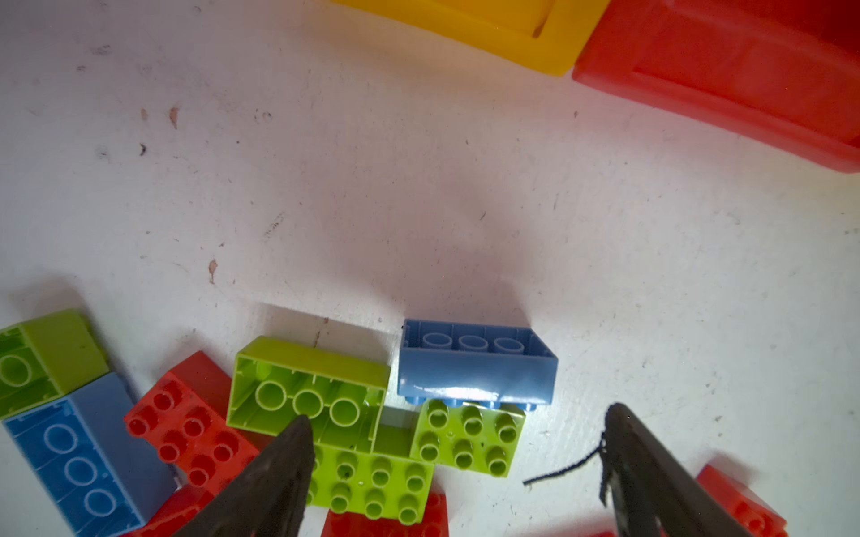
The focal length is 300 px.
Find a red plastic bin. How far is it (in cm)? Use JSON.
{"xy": [754, 66], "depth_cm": 9.6}
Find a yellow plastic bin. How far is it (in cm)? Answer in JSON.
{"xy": [535, 32], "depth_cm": 9.8}
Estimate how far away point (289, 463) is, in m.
0.08
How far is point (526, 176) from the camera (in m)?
0.14
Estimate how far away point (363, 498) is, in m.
0.14
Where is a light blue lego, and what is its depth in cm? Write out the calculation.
Pixel: (491, 366)
Endpoints: (399, 360), (555, 372)
Apparent span = √((555 - 399)² + (372 - 360)²) = 156 px
Real span ≈ 6.3 cm
Distance = focal length × real span / apparent span = 300 × 6.3 / 156 = 12.1 cm
